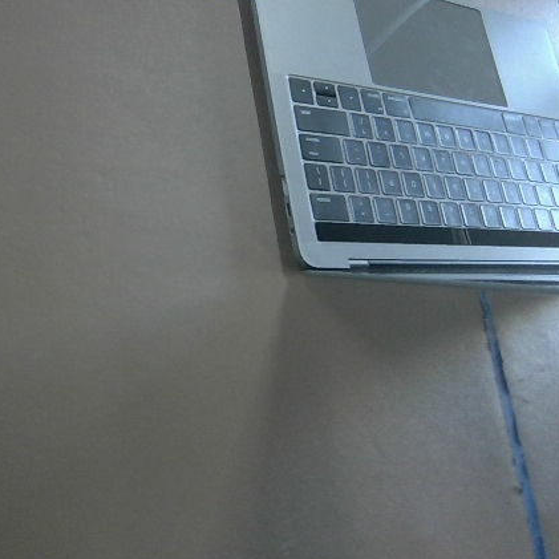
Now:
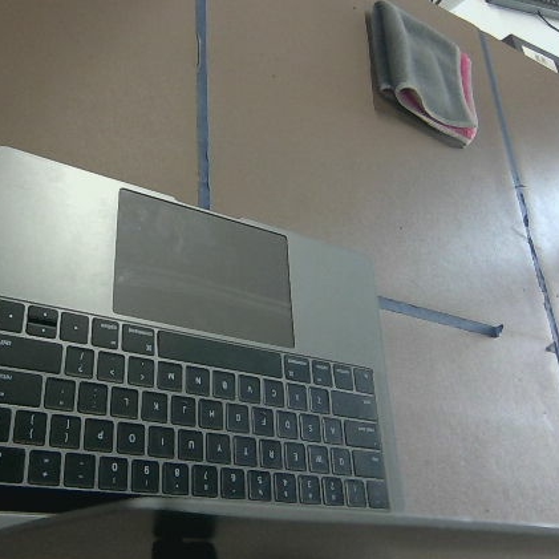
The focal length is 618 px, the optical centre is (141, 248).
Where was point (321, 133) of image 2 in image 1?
out of view
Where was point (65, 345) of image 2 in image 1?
[347, 113]
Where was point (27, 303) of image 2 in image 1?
[311, 79]
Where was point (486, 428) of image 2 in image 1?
out of view
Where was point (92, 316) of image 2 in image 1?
[359, 88]
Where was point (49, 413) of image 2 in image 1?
[352, 167]
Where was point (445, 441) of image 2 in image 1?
out of view
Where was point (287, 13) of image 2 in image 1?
out of view
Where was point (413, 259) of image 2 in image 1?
out of view
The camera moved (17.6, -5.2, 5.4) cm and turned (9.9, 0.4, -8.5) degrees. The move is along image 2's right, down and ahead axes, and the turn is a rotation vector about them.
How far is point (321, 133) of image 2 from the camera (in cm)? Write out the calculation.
Match in image 1: out of view, so can't triangulate
Depth by eye ≈ 53.6 cm
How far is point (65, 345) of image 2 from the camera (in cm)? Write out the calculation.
Match in image 1: (347, 113)
Lens distortion: small
Corrected for the turn = (347, 113) rotated by (-9.9, -0.4, 8.5) degrees = (348, 252)
Disparity in x = 348 - 65 = 283 px
Pixels from centre = 348 - 141 = 207 px
Depth = (focal length × move right - pixels from centre × move ahead) / disparity = (618 × 17.6 - 207 × 5.4) / 283 = (10876.8 - 1117.8) / 283 = 9759 / 283 = 34.5 cm
